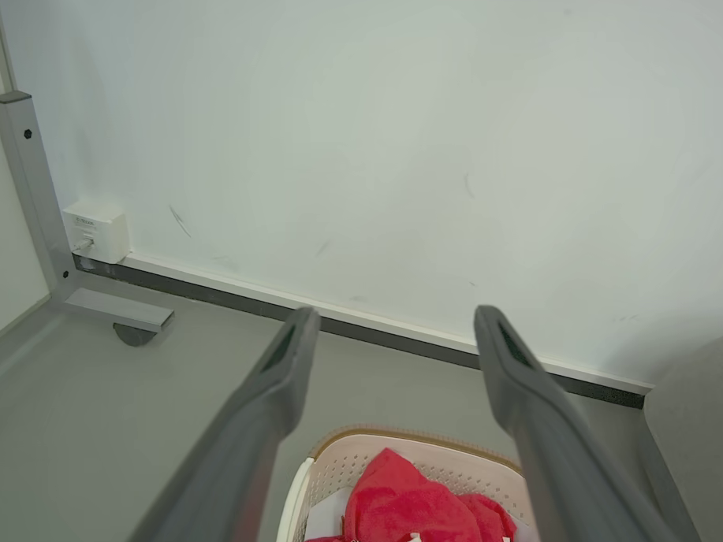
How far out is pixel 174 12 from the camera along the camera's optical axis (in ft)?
1.784

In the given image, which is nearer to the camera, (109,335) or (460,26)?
(460,26)

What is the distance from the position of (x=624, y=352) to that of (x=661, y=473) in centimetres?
23.4

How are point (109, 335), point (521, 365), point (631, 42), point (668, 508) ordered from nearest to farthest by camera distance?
1. point (521, 365)
2. point (631, 42)
3. point (668, 508)
4. point (109, 335)

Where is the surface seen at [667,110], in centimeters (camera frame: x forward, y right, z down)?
(49.3, 41.7, -22.0)

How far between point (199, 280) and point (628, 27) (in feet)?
2.598

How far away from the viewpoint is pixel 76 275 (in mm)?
658

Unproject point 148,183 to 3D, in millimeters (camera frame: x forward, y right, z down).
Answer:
(694, -368, -151)

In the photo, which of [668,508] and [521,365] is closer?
[521,365]

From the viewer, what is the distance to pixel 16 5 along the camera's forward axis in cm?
57.3

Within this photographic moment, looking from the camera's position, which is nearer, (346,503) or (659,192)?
(346,503)

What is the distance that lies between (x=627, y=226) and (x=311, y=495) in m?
0.607

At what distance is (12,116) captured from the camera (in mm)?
480

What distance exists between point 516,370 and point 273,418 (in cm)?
5.1

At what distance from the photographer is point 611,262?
0.622m

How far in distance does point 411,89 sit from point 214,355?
55.1 cm

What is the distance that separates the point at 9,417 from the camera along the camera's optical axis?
54.8 centimetres

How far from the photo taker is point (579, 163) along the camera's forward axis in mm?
551

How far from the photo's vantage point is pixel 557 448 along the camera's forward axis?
6.2 cm

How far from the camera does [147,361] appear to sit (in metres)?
0.666

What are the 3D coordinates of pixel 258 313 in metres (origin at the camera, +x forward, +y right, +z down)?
(0.800, -0.209, 0.088)

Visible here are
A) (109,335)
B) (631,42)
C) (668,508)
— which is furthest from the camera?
(109,335)

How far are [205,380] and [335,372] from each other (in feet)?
0.735
